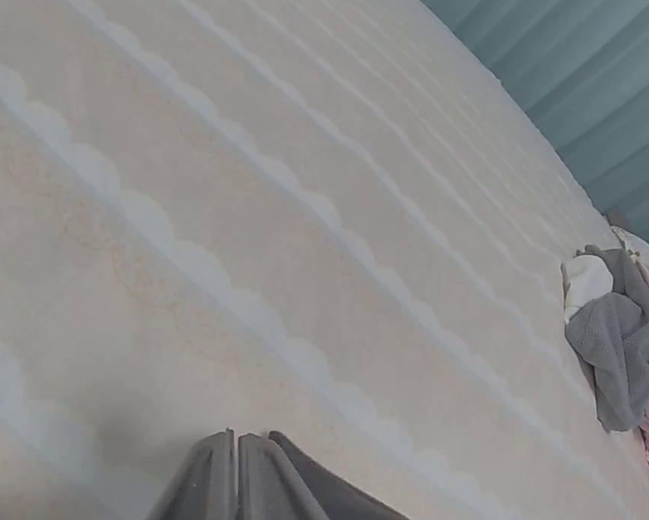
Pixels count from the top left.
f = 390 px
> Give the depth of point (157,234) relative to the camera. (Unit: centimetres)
~13.6 cm
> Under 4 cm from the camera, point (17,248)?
No
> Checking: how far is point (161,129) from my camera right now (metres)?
~0.160 m
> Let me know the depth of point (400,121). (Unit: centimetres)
~33.8 cm
